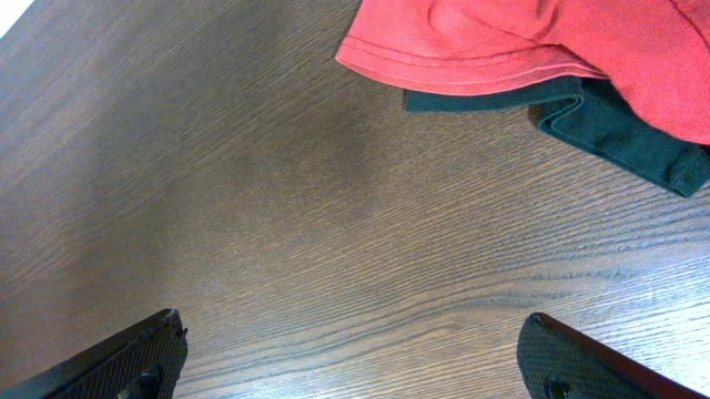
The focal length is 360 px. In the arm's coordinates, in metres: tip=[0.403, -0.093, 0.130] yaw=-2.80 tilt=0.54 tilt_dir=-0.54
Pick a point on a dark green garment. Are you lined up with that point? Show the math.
Dark green garment: at (588, 118)
Spot straight below the gripper: (432, 250)
Error right in the picture ≈ 0.082 m
Error up in the picture ≈ 0.076 m
Picture right, in the arm's axes = (cos(yaw), sin(yaw)) = (cos(-2.80), sin(-2.80)) = (-0.942, -0.335)
Picture up, in the arm's axes = (-sin(yaw), cos(yaw)) = (0.335, -0.942)
Move = error right * picture right + error up * picture up = 0.082 * (-0.942, -0.335) + 0.076 * (0.335, -0.942) = (-0.052, -0.099) m
New position = tip + move = (0.403, -0.093) + (-0.052, -0.099) = (0.351, -0.192) m
Distance to move = sqrt((-0.052)^2 + (-0.099)^2) = 0.112 m
Lined up (within 0.02 m)? 0.112 >= 0.02, so no
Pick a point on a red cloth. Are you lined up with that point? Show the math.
Red cloth: at (464, 48)
Spot straight below the gripper: (432, 250)
Error right in the picture ≈ 0.019 m
Error up in the picture ≈ 0.120 m
Picture right, in the arm's axes = (cos(yaw), sin(yaw)) = (cos(-2.80), sin(-2.80)) = (-0.942, -0.335)
Picture up, in the arm's axes = (-sin(yaw), cos(yaw)) = (0.335, -0.942)
Move = error right * picture right + error up * picture up = 0.019 * (-0.942, -0.335) + 0.120 * (0.335, -0.942) = (0.022, -0.119) m
New position = tip + move = (0.403, -0.093) + (0.022, -0.119) = (0.425, -0.212) m
Distance to move = sqrt(0.022^2 + (-0.119)^2) = 0.121 m
Lined up (within 0.02 m)? 0.121 >= 0.02, so no
